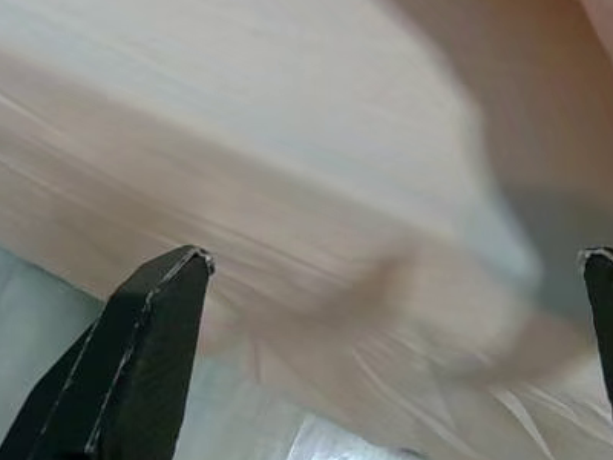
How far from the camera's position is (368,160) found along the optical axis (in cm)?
22.7

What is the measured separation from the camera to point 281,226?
0.839 feet

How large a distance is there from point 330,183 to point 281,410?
0.423 metres

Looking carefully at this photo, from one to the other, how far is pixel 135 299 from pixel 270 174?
0.509 ft

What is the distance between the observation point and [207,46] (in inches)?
10.10

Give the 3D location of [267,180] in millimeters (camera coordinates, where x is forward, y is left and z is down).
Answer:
(243, 15, -20)

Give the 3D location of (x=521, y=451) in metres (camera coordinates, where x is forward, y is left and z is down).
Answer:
(0.283, -0.099, 0.101)

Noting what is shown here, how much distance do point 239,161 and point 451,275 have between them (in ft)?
0.300

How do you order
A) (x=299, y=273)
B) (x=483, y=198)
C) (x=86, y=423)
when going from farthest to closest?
(x=299, y=273)
(x=483, y=198)
(x=86, y=423)

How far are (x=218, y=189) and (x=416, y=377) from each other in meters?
0.123

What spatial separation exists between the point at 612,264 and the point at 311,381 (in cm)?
28.3

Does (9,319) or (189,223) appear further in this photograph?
(9,319)

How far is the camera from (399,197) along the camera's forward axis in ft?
0.729

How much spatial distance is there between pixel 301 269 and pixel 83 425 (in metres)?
0.198

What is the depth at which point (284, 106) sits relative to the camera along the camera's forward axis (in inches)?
9.49

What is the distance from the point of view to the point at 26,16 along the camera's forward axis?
27.4 centimetres

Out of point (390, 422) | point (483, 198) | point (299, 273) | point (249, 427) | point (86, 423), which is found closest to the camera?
point (86, 423)

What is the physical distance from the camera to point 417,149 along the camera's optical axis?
0.740 feet

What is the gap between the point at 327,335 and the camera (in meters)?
0.305

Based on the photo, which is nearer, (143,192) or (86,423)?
(86,423)

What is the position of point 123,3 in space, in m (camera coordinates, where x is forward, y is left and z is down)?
(0.269, 0.078, -0.097)

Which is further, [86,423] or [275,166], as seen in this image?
[275,166]

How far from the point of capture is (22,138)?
1.057 feet
